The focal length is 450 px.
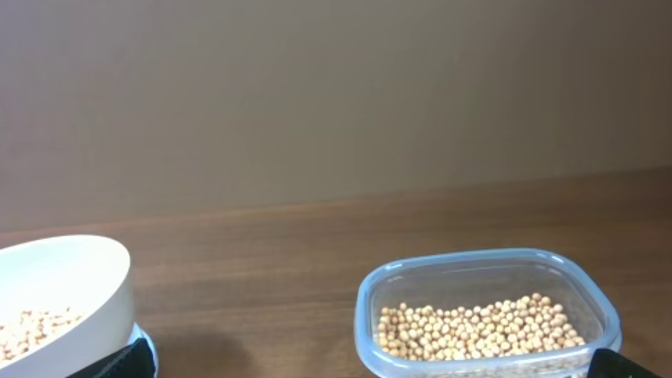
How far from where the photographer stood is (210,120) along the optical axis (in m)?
0.602

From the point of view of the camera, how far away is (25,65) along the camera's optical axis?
0.581 meters

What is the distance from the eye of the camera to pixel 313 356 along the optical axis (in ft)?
1.191

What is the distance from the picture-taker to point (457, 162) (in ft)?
2.021

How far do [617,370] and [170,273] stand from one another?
498mm

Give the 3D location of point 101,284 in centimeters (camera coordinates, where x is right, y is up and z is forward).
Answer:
(-19.3, -8.0, 38.1)

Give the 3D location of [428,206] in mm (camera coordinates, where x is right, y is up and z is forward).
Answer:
(125, -23, 591)

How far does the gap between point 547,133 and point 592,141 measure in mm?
69

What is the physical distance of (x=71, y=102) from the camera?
1.963ft

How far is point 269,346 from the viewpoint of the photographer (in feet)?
1.250

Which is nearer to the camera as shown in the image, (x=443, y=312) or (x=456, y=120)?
(x=443, y=312)

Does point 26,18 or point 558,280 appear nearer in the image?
point 558,280

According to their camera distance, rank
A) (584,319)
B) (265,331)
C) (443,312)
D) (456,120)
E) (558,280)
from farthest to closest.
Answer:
1. (456,120)
2. (265,331)
3. (443,312)
4. (558,280)
5. (584,319)

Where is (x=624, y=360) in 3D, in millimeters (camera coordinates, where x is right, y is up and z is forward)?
(54, -32, 79)

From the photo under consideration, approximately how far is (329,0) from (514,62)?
0.799 ft

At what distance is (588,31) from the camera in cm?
54.1

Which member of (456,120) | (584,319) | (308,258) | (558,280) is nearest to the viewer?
(584,319)

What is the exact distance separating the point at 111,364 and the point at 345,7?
525mm

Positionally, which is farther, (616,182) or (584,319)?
(616,182)

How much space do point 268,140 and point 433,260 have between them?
342 mm

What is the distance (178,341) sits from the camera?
40.3 cm

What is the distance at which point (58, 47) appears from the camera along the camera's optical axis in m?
0.571

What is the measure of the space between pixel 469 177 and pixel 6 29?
60.8cm
